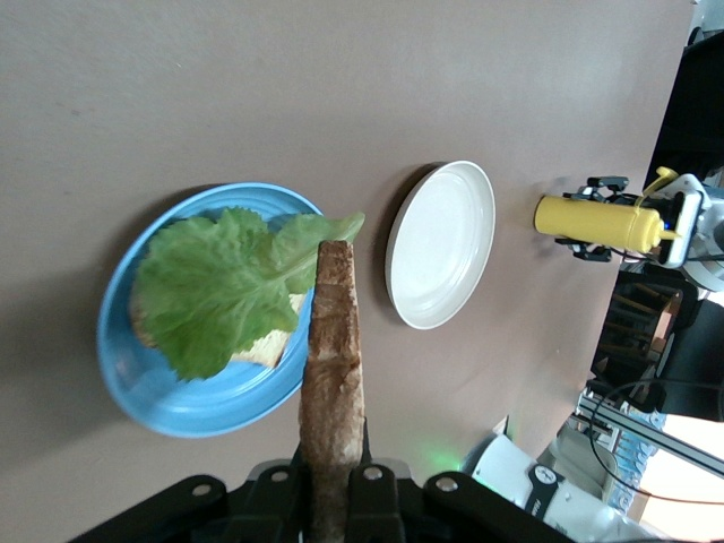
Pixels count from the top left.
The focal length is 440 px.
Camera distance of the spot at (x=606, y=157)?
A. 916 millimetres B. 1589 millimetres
A
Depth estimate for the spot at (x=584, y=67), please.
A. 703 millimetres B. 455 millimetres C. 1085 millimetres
A
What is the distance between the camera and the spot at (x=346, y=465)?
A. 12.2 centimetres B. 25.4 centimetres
A
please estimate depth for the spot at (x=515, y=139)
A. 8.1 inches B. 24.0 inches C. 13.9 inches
B
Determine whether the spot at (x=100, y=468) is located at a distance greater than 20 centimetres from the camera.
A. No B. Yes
B
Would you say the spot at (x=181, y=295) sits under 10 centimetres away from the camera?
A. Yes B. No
B
